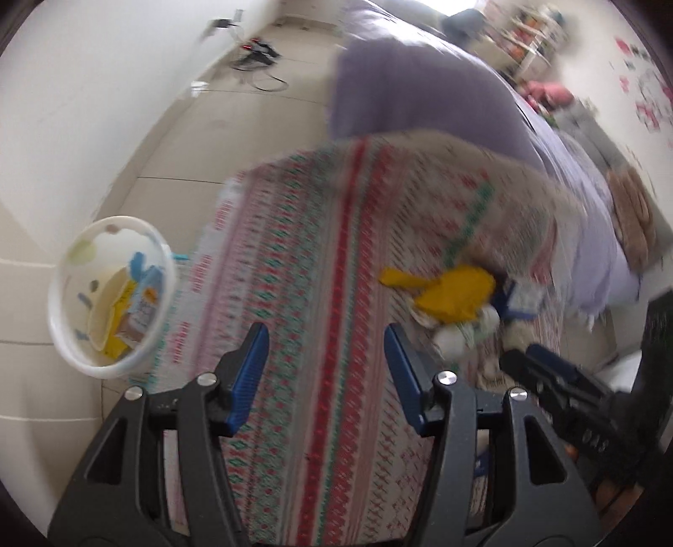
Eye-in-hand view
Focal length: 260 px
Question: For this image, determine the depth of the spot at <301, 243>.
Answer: The camera is 0.262 m from the spot at <301, 243>.

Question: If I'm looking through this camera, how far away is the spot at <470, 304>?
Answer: Roughly 0.241 m.

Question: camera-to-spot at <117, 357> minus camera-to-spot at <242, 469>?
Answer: About 0.096 m.

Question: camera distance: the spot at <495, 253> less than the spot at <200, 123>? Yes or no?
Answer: Yes

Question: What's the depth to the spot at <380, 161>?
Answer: I'd say 0.248 m.

